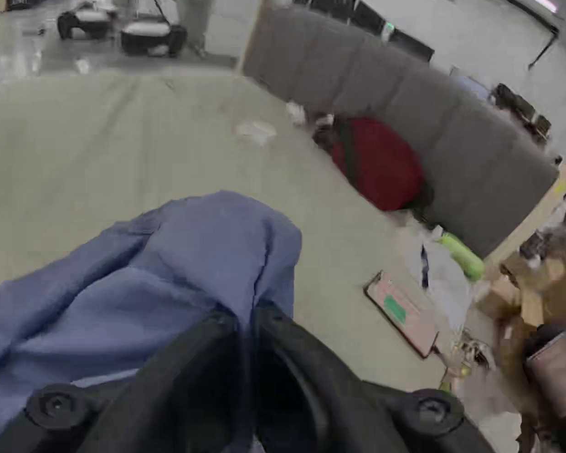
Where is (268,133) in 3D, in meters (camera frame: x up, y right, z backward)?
(0.238, -0.035, -0.634)

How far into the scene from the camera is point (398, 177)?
0.545 metres

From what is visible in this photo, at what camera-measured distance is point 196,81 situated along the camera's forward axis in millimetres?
715

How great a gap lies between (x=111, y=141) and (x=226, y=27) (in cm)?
286.0

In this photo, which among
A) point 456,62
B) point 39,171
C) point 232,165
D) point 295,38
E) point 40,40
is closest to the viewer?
point 39,171

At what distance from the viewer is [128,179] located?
0.354m

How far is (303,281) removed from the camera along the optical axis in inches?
14.79

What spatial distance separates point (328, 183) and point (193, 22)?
10.274 feet

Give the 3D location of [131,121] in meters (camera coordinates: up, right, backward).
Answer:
(0.219, -0.318, -0.452)

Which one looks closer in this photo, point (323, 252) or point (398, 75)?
point (323, 252)

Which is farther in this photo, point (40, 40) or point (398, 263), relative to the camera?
point (40, 40)

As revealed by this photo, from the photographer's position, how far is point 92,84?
0.493 meters

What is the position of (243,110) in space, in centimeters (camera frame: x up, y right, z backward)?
(33.0, -10.8, -68.0)

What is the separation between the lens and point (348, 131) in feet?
1.935

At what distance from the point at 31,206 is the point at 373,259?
22.37 inches

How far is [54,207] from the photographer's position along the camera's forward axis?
0.262m

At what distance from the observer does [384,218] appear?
0.585 meters

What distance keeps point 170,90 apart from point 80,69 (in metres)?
1.744

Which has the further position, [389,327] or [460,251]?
[460,251]

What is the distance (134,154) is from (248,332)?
42.0 cm

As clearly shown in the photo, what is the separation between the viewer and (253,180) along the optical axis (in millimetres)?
484

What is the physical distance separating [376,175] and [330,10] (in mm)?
3940

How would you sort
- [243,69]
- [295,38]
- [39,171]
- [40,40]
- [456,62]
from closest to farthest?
1. [39,171]
2. [295,38]
3. [243,69]
4. [40,40]
5. [456,62]
